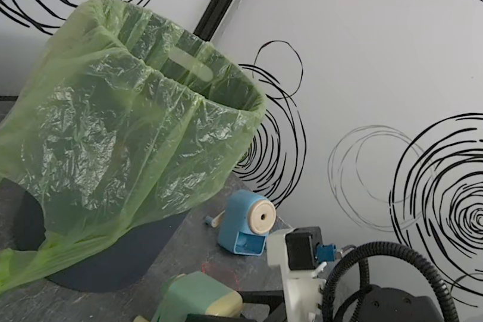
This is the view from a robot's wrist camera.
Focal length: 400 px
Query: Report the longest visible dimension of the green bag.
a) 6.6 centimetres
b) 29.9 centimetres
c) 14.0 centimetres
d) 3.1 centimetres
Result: b)
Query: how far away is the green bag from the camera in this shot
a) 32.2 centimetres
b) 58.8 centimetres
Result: a)
